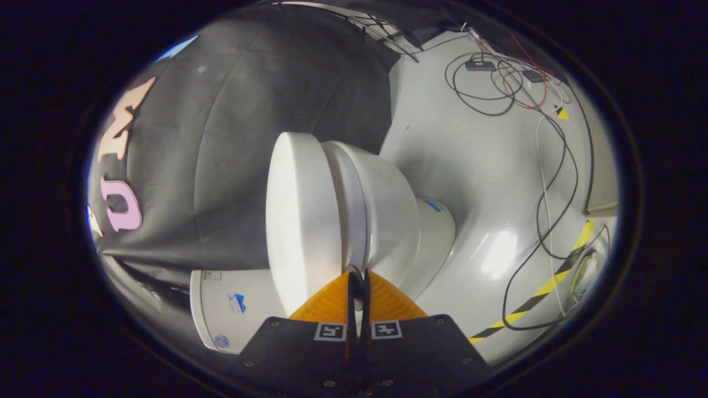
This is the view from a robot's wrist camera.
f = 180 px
Q1. Need depth of pixel (213,146) from the camera. (Unit: cm)
A1. 41.8 centimetres.

Q2. Can you tell how far the pale grey floor at (475,166) is from the camera in cm?
A2. 45.4 centimetres.

Q3. Depth check: which is nearer the camera, the white tank at (229,309) or the black cloth wall at (249,110)?
A3. The white tank.

Q4. Pixel (339,139) or pixel (254,89): which one is nearer the camera?
A4. Pixel (254,89).

